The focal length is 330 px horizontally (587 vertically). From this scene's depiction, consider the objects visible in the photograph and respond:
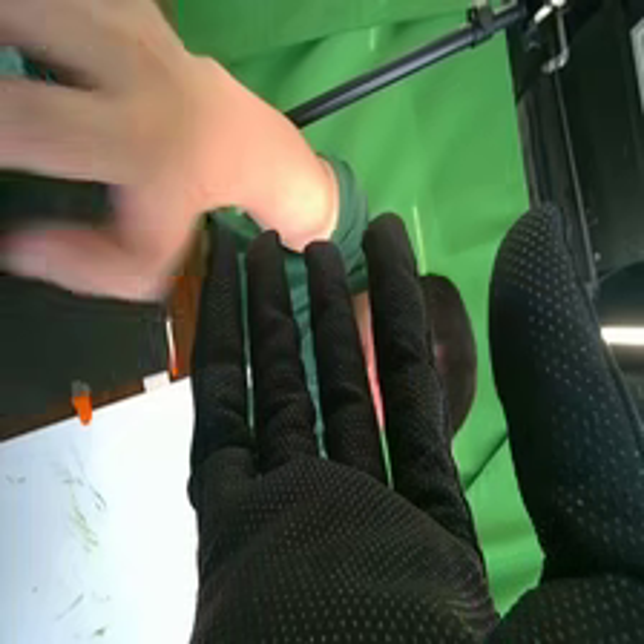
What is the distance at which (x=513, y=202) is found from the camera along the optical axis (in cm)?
136.1

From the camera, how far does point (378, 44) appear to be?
1.384 meters

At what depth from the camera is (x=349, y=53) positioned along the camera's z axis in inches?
53.19

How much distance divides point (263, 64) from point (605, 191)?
2130mm

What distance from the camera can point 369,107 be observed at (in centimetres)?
135.2

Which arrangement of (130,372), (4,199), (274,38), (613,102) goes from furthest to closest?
(613,102) → (274,38) → (130,372) → (4,199)

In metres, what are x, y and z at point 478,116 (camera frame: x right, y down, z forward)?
(0.653, -0.487, 1.373)

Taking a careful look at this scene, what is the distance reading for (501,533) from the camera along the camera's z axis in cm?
131.9

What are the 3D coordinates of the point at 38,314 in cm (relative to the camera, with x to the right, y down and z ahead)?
(-18.3, -0.2, 20.6)

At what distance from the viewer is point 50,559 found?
0.191m

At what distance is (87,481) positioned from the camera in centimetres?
22.4

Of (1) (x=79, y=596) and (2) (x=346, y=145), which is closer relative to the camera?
(1) (x=79, y=596)

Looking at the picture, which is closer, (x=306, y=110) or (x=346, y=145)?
(x=306, y=110)

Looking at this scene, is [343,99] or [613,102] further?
[613,102]

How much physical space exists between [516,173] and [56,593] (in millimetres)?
1589

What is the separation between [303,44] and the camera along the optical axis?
4.389 feet

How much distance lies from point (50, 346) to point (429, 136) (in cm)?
138.6

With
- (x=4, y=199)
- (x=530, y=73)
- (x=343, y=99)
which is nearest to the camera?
(x=4, y=199)

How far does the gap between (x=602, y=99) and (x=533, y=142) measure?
527 mm

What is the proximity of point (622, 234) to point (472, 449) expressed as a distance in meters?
1.485

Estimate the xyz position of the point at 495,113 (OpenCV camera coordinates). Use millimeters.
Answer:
(731, -497, 1381)

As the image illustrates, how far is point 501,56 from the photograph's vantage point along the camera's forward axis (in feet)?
4.575

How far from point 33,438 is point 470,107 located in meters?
1.520
